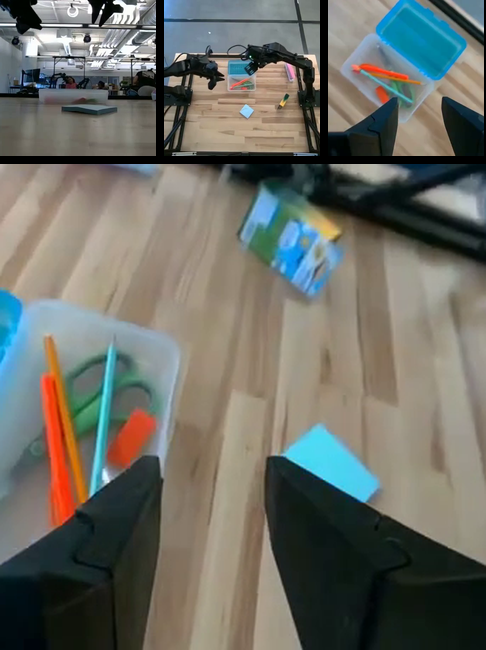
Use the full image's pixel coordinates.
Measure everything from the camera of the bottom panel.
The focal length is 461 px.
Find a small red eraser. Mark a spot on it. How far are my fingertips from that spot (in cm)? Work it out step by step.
Where the fingertips would meet: pixel (221, 479), depth ≈ 11.0 cm
Small red eraser: pixel (133, 439), depth ≈ 35.6 cm
Forward = object depth - fingertip depth = 35.6 - 11.0 = 24.6 cm
Right of the fingertips ≈ -4.5 cm
Down from the fingertips ≈ 1.3 cm
Distance = sqrt(forward^2 + right^2 + down^2) = sqrt(24.6^2 + (-4.5)^2 + 1.3^2) = 25.0 cm
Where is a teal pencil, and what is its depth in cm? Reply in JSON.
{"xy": [101, 423], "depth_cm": 35.0}
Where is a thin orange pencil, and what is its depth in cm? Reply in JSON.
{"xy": [54, 371], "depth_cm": 35.4}
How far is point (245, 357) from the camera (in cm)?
44.7
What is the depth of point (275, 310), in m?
0.491
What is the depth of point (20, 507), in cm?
32.2
